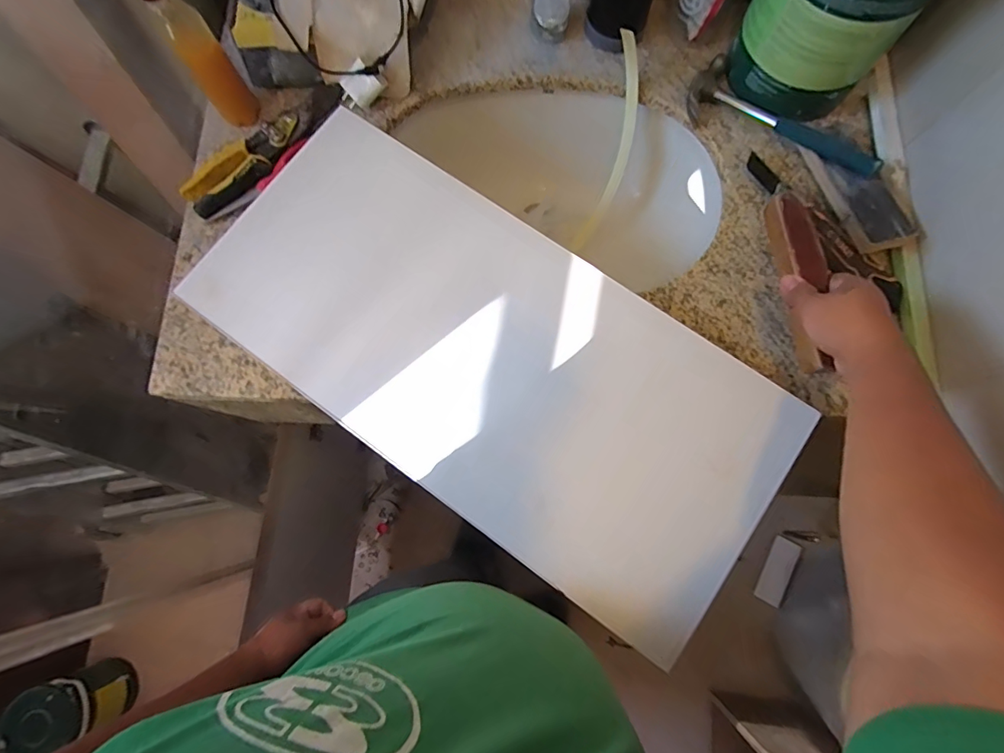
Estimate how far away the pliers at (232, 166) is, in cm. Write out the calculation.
Edge pixels: (180, 194), (299, 116)
True size across the line of sight ≈ 18.0 cm
Apparent size = √((299 - 180)² + (194 - 116)²) = 142 px
Focal length ≈ 460 px
Distance = focal length · true size / apparent size = 460 · 18.0 / 142 = 58.3 cm
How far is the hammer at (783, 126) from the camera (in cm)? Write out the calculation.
Edge pixels: (709, 63), (874, 177)
True size across the line of sight ≈ 25.2 cm
Apparent size = √((874 - 709)² + (177 - 63)²) = 201 px
Distance = focal length · true size / apparent size = 460 · 25.2 / 201 = 57.7 cm
